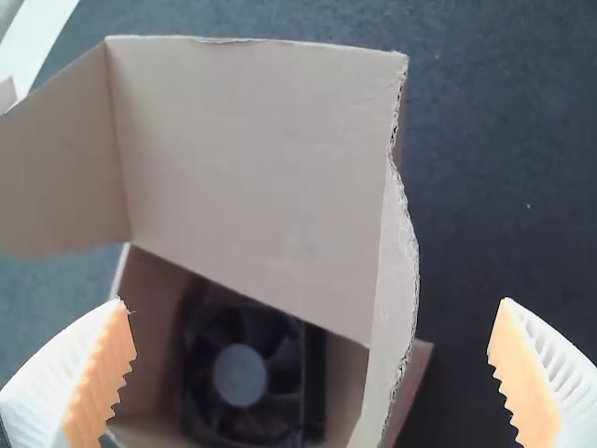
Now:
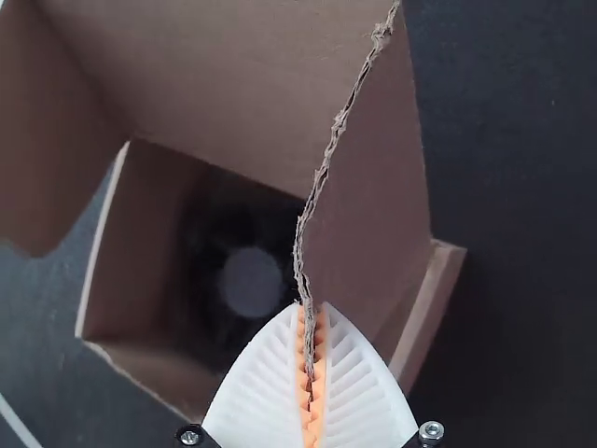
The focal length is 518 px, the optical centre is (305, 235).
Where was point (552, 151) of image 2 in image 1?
[522, 256]
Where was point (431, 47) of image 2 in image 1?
[414, 154]
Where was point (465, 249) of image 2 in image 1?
[431, 344]
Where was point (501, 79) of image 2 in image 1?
[478, 186]
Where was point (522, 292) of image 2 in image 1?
[484, 387]
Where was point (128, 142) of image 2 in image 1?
[128, 243]
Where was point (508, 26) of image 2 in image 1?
[490, 131]
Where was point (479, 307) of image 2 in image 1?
[444, 400]
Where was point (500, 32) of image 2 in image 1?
[481, 137]
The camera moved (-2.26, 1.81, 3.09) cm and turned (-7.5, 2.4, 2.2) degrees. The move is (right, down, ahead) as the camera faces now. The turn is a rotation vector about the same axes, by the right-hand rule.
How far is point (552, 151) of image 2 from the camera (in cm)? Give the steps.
Match in image 1: (522, 256)
Lens distortion: too large to triangulate
Depth by eye ~ 25.7 cm
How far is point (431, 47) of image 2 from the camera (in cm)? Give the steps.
Match in image 1: (414, 154)
Lens distortion: too large to triangulate
Depth by eye ~ 28.8 cm
